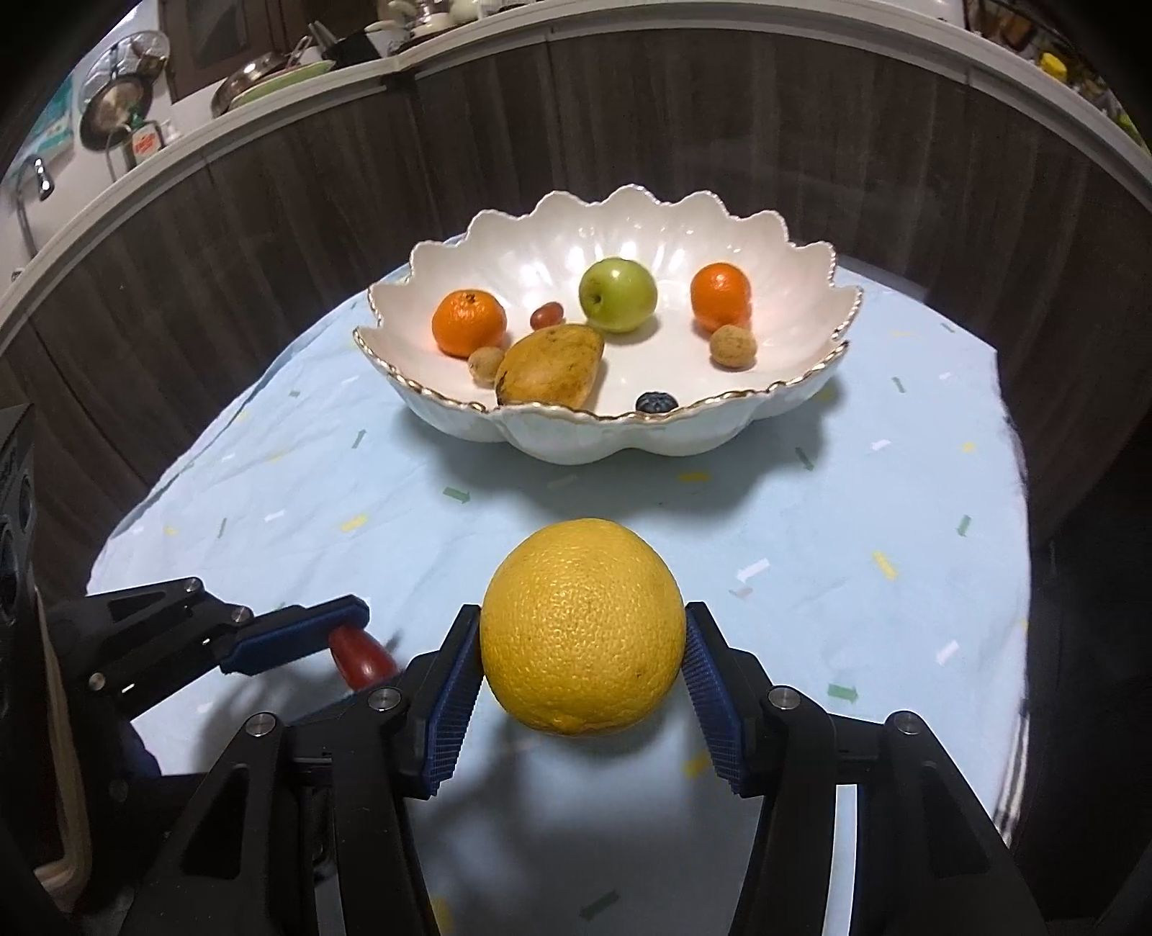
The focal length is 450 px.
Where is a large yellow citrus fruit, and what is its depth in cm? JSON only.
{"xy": [582, 615], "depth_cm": 9.3}
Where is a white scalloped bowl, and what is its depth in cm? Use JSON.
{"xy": [530, 261], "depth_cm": 31.4}
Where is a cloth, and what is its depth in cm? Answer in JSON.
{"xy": [854, 538], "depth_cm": 17.1}
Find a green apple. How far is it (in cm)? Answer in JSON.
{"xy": [618, 290], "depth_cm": 24.1}
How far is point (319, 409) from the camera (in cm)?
27.0
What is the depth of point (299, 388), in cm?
28.9
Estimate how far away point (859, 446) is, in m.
0.203
